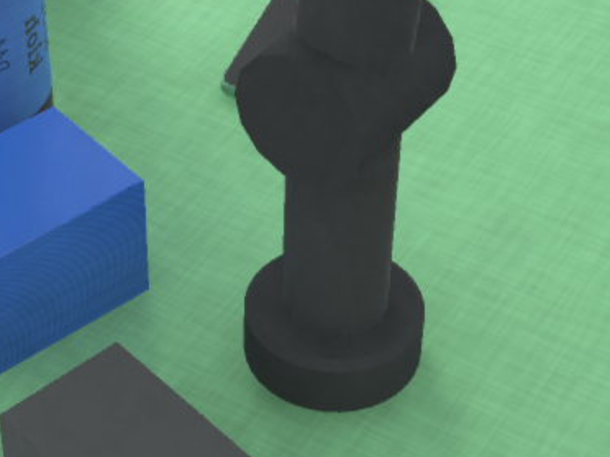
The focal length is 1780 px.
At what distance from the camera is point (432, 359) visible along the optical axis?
852 millimetres

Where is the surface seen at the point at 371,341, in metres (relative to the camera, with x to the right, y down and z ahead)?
(0.030, 0.051, 0.811)

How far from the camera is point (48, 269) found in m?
0.82

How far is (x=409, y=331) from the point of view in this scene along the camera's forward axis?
81.7cm

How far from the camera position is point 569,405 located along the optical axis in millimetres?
833

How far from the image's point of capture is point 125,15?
1.05 metres

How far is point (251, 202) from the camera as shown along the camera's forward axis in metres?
0.93

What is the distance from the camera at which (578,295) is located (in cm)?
88.6

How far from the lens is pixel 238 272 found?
2.923 feet

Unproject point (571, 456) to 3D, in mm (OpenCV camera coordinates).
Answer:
(119, 102, 811)

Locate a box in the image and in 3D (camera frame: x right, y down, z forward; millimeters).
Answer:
(27, 238), at (-126, 5, 798)
